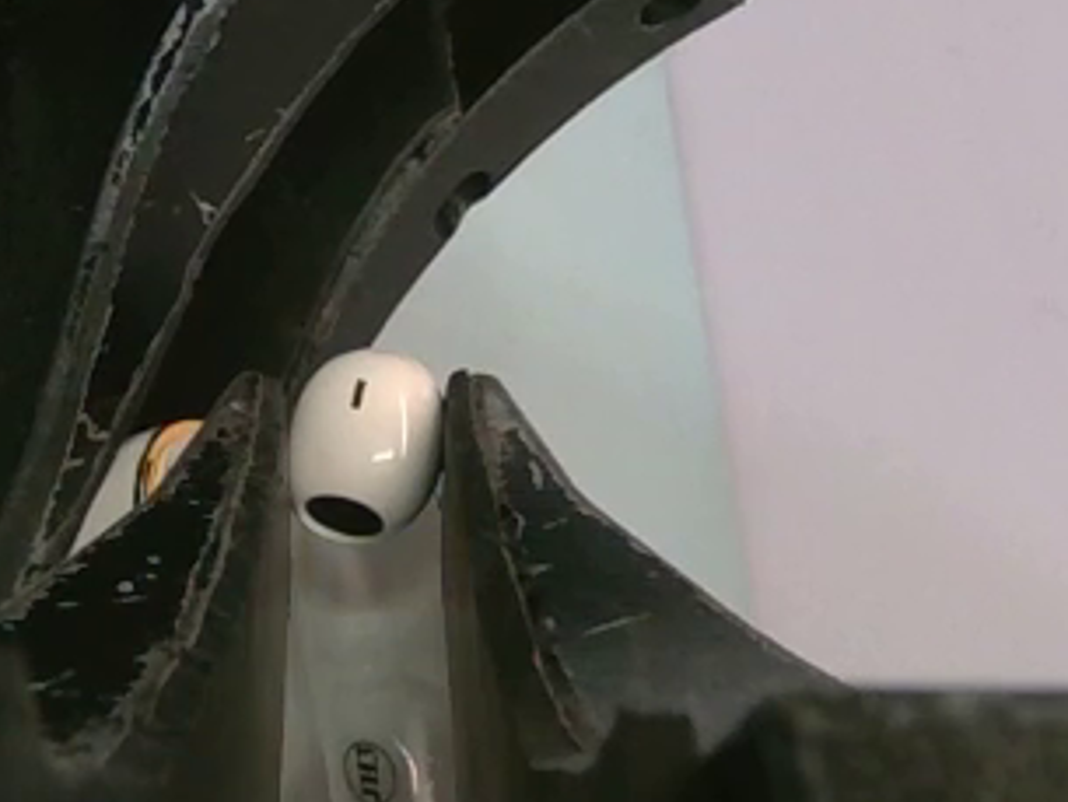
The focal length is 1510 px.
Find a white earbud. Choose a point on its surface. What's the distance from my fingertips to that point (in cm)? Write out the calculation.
Where the fingertips would meet: pixel (362, 408), depth ≈ 14.9 cm
White earbud: pixel (362, 450), depth ≈ 13.6 cm
Ahead = object depth - fingertip depth = 13.6 - 14.9 = -1.3 cm
Right of the fingertips ≈ 0.0 cm
Down from the fingertips ≈ 0.2 cm
Total distance = √(ahead² + right² + down²) = √((-1.3)² + 0.0² + 0.2²) = 1.3 cm
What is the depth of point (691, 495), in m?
0.757
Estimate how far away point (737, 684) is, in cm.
7.4
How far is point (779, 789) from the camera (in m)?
0.033
